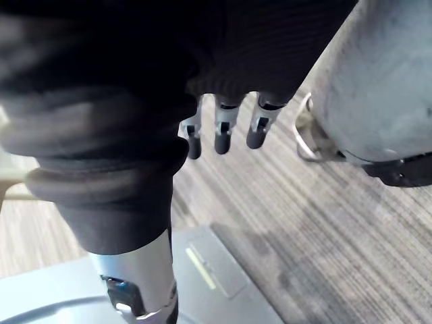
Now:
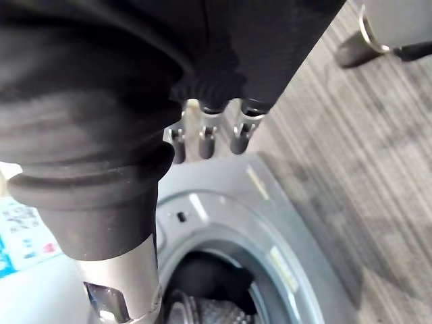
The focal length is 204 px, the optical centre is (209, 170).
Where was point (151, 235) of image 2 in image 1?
on the gripper
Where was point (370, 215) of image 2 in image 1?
[354, 295]
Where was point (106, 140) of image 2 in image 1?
on the gripper
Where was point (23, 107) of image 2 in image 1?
on the gripper
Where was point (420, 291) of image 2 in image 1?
out of view
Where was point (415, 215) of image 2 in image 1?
[409, 290]
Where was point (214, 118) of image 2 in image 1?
moved
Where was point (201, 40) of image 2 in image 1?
on the gripper
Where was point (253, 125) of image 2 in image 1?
moved
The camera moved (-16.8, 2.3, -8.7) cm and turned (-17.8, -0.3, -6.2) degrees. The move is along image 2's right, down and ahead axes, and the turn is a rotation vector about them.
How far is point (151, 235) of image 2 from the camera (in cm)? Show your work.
Same point in image 1: it moves with the camera, so can't triangulate
Estimated depth ≈ 9.1 cm
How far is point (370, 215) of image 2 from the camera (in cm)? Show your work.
Same point in image 1: (354, 295)
Lens distortion: small
Without the rotation = (354, 295) rotated by (17.8, 0.3, 6.2) degrees = (327, 232)
Parallax in x = 327 − 370 = -43 px
Pixels from centre = 327 − 209 = 118 px
Depth = (focal length × move right − pixels from centre × move ahead) / parallax = (204 × (-16.8) − 118 × (-8.7)) / (-43) = (-3427.2 − (-1026.6)) / (-43) = -2400.6 / (-43) = 55.8 cm
